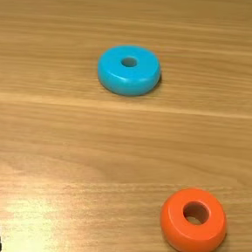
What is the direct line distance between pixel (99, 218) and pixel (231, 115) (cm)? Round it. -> Roughly 16 cm in a straight line.
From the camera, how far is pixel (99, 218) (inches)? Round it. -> I'd estimate 9 in.
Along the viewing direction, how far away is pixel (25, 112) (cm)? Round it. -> It's roughly 30 cm from the lens.
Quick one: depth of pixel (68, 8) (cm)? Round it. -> I'd estimate 43 cm.
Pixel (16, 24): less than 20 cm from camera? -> Nope
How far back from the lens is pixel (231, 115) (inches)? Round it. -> Roughly 12 in from the viewpoint.
